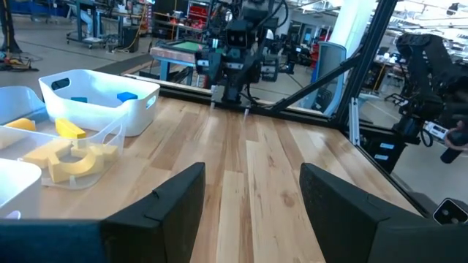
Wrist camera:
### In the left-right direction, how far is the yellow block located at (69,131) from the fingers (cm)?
Left: 27.5 cm.

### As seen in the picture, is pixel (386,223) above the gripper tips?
No.

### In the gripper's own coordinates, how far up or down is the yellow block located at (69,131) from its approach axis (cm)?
Down: 6.7 cm.

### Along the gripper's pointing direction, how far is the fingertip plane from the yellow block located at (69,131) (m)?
Approximately 0.253 m.

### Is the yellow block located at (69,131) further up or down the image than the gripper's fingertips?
Up.

